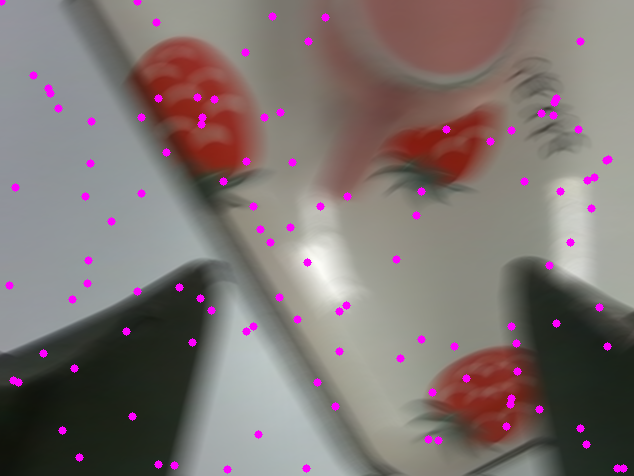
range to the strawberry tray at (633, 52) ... 0.25 m
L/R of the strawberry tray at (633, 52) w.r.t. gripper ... right
